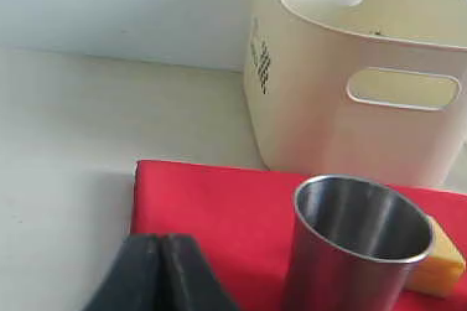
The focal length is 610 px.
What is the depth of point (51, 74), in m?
0.651
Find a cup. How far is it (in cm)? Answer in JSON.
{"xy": [351, 263], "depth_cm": 31.2}
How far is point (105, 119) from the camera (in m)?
0.581
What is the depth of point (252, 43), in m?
0.622
